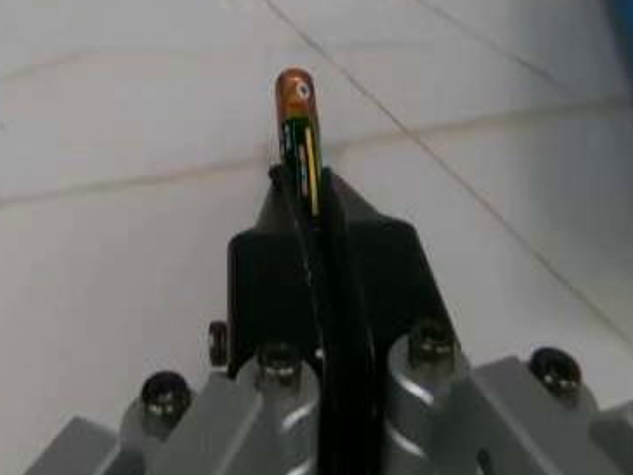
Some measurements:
Checking: how far is the small orange-tipped battery located at (x=297, y=127) from the point at (x=271, y=71)?
Answer: 48 mm
Is it more than 310 mm from the camera to the small orange-tipped battery located at (x=297, y=127)? (yes/no)
Answer: No
The point at (x=453, y=45) and the point at (x=255, y=456): which one is nearer to the camera?
Answer: The point at (x=255, y=456)
How far off is the point at (x=255, y=456) from the point at (x=533, y=151)?
Answer: 119 mm
